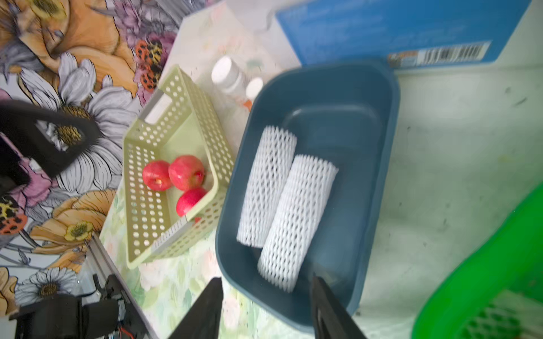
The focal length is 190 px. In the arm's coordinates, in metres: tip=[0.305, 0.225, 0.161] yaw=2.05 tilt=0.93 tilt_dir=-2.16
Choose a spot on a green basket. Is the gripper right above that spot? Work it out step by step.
Green basket: pixel (187, 130)
Where the gripper would land: (339, 262)
Error right in the picture ≈ -0.312 m
Error up in the picture ≈ 0.252 m
Picture right, in the arm's axes = (cos(yaw), sin(yaw)) = (cos(2.05), sin(2.05)) = (-0.461, 0.887)
Picture up, in the arm's axes = (-sin(yaw), cos(yaw)) = (-0.887, -0.461)
Move = error right × picture right + error up × picture up = -0.312 × (-0.461, 0.887) + 0.252 × (-0.887, -0.461) = (-0.080, -0.393) m
New position = tip + move = (0.305, 0.225) + (-0.080, -0.393) = (0.225, -0.168) m
Length of the move = √((-0.080)² + (-0.393)²) = 0.401 m
Lined up (within 0.02 m)? 0.401 ≥ 0.02, so no
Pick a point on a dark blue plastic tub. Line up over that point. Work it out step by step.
Dark blue plastic tub: pixel (334, 104)
Where the gripper would land: (339, 262)
Error right in the picture ≈ 0.016 m (as if seen from straight overhead; perspective puts the point's pixel left of the landing spot)
Error up in the picture ≈ 0.184 m
Picture right, in the arm's axes = (cos(yaw), sin(yaw)) = (cos(2.05), sin(2.05)) = (-0.461, 0.887)
Picture up, in the arm's axes = (-sin(yaw), cos(yaw)) = (-0.887, -0.461)
Move = error right × picture right + error up × picture up = 0.016 × (-0.461, 0.887) + 0.184 × (-0.887, -0.461) = (-0.171, -0.071) m
New position = tip + move = (0.305, 0.225) + (-0.171, -0.071) = (0.134, 0.154) m
Length of the move = √((-0.171)² + (-0.071)²) = 0.185 m
Lined up to begin with (within 0.02 m)? 0.185 ≥ 0.02, so no
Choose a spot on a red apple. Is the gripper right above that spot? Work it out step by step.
Red apple: pixel (185, 170)
Where the gripper would land: (339, 262)
Error right in the picture ≈ -0.233 m
Error up in the picture ≈ 0.131 m
Picture right, in the arm's axes = (cos(yaw), sin(yaw)) = (cos(2.05), sin(2.05)) = (-0.461, 0.887)
Picture up, in the arm's axes = (-sin(yaw), cos(yaw)) = (-0.887, -0.461)
Move = error right × picture right + error up × picture up = -0.233 × (-0.461, 0.887) + 0.131 × (-0.887, -0.461) = (-0.009, -0.267) m
New position = tip + move = (0.305, 0.225) + (-0.009, -0.267) = (0.296, -0.042) m
Length of the move = √((-0.009)² + (-0.267)²) = 0.267 m
Lined up (within 0.02 m)? 0.267 ≥ 0.02, so no
